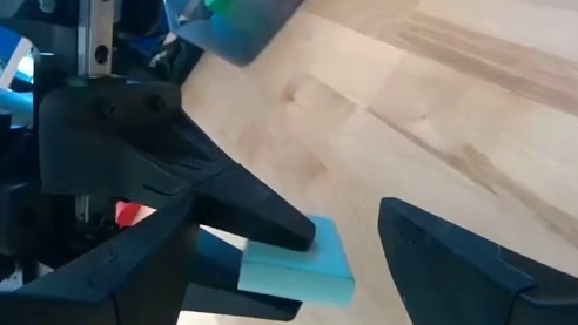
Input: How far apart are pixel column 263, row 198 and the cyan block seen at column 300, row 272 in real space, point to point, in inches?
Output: 1.0
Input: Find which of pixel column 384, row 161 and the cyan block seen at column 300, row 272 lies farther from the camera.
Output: pixel column 384, row 161
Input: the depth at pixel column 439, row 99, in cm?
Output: 22.5
